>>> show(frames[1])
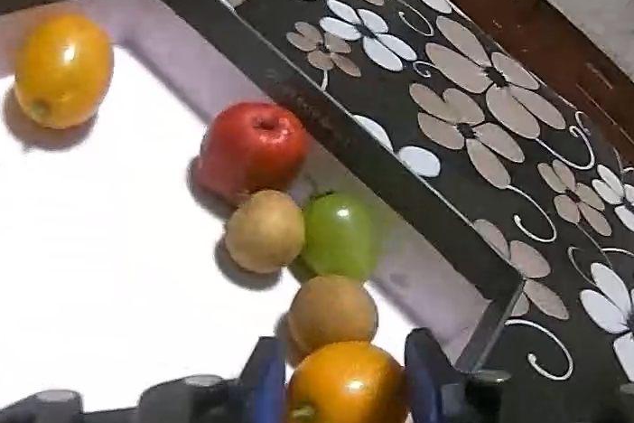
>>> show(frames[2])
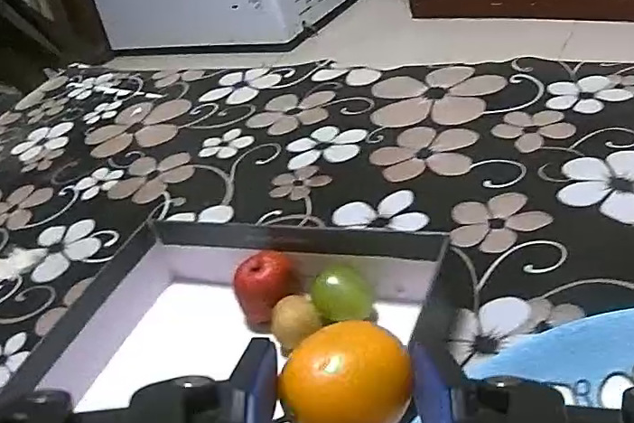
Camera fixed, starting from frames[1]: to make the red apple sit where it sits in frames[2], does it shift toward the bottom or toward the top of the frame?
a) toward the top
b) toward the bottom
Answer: b
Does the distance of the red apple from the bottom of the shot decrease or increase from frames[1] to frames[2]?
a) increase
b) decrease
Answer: b
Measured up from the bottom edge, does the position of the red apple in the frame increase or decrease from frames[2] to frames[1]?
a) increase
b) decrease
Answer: a
